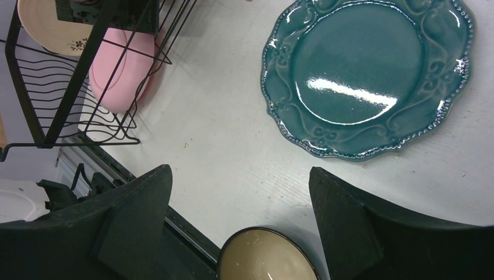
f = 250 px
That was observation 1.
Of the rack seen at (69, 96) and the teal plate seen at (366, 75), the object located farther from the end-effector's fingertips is the rack.
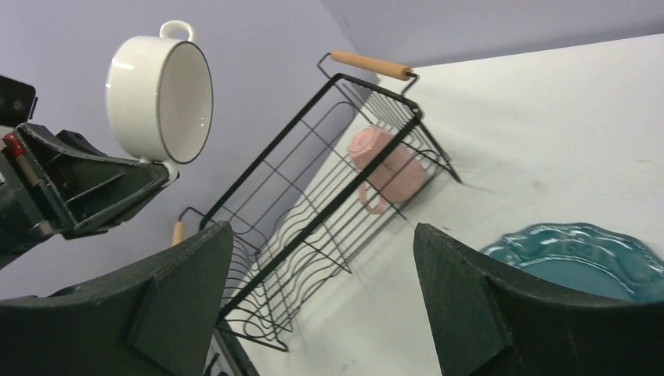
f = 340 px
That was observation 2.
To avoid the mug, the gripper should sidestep right.
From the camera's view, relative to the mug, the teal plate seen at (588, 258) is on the right.
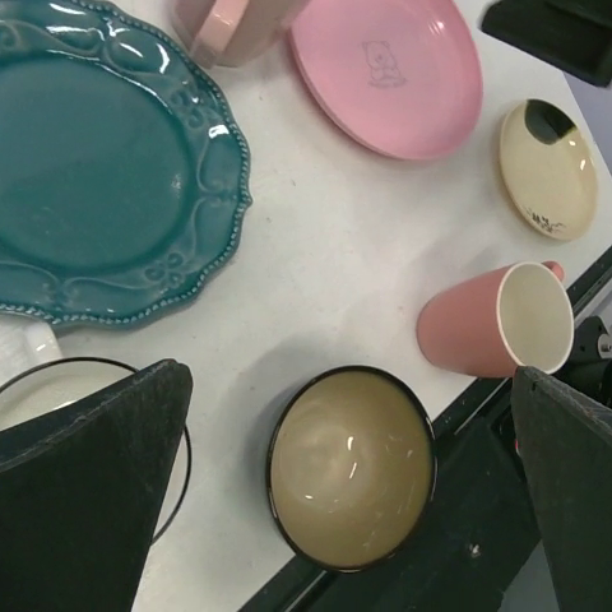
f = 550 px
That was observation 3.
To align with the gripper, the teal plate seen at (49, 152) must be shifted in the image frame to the right.
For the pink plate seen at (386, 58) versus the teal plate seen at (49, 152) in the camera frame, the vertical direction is up.
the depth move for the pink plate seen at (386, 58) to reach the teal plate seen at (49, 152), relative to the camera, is closer
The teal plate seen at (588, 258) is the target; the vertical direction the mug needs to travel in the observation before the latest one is down.
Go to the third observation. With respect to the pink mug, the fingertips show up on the left side of the frame.
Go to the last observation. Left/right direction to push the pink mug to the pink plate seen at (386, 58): left.
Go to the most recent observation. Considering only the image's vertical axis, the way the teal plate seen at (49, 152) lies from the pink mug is up.
